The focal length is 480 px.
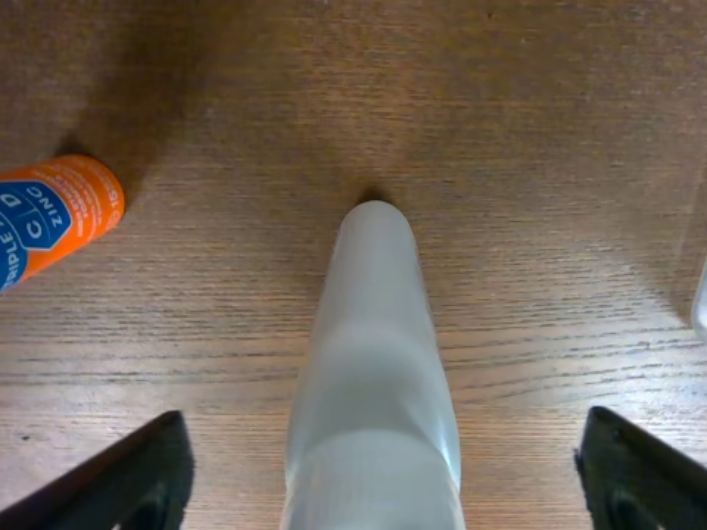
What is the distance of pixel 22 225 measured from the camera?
0.12 metres

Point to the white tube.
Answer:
[371, 370]

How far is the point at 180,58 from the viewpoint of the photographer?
0.501 feet

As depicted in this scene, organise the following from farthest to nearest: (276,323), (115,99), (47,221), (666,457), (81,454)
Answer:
(81,454) → (276,323) → (115,99) → (47,221) → (666,457)

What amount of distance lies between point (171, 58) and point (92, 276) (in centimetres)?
8.5

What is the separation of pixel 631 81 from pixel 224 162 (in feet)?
0.44

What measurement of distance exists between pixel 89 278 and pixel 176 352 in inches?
1.63

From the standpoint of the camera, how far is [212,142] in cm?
16.2

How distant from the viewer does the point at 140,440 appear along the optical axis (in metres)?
0.08

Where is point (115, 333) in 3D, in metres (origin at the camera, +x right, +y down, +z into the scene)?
(-0.091, 0.026, 0.191)

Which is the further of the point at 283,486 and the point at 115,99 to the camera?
the point at 283,486

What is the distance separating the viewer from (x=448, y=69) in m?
0.15

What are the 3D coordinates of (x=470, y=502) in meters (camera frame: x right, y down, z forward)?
(0.053, 0.109, 0.213)

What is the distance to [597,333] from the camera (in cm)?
17.7

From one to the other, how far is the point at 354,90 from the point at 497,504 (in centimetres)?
18.7

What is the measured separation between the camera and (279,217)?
0.557 ft

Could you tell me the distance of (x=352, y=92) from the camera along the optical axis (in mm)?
152
